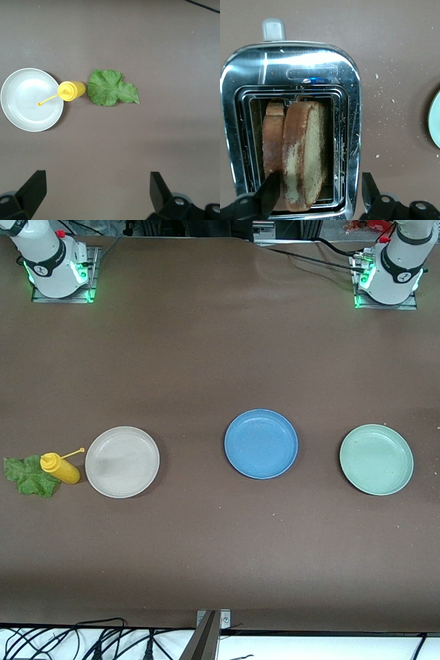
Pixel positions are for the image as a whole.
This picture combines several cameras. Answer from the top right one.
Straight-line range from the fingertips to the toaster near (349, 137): six centimetres.
